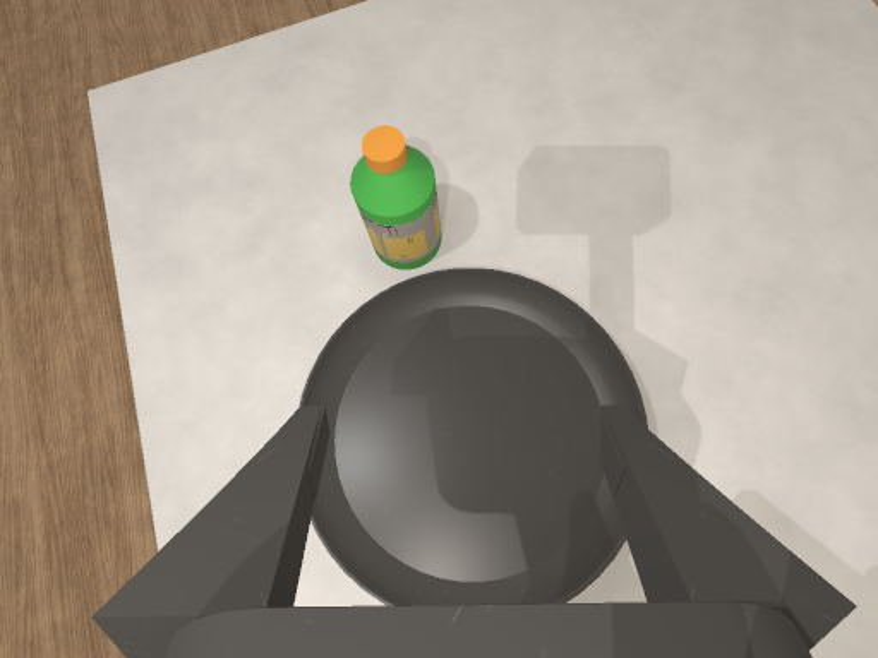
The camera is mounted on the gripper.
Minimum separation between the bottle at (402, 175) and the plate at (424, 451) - 2.3 cm
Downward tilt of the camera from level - 71°
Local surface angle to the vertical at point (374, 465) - 90°
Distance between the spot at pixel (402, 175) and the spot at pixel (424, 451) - 21.0 cm
